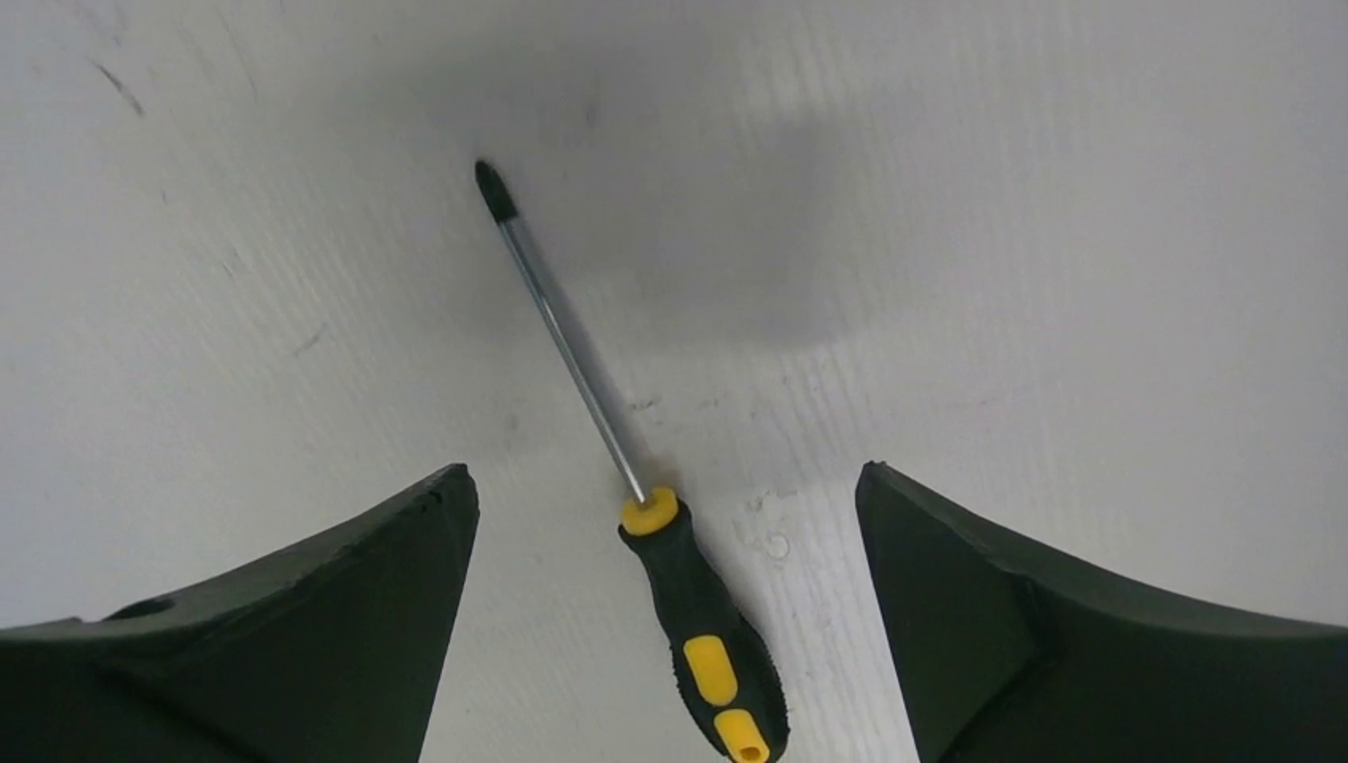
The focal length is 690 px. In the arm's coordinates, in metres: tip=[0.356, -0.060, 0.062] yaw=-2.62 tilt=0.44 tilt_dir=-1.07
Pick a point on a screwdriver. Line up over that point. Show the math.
Screwdriver: pixel (727, 679)
Going straight down, the gripper lands at: (668, 389)
Offset right in the image ~ 0.016 m
Offset up in the image ~ -0.090 m
Image right, in the arm's axes = (cos(yaw), sin(yaw)) = (cos(-2.62), sin(-2.62)) = (-0.867, -0.498)
Image up, in the arm's axes = (-sin(yaw), cos(yaw)) = (0.498, -0.867)
Move = offset right * image right + offset up * image up = 0.016 * (-0.867, -0.498) + (-0.090) * (0.498, -0.867) = (-0.059, 0.070) m
New position = tip + move = (0.356, -0.060) + (-0.059, 0.070) = (0.297, 0.010) m
Distance to move = sqrt((-0.059)**2 + 0.070**2) = 0.092 m
Lined up before the move (within 0.02 m)? 0.092 >= 0.02, so no
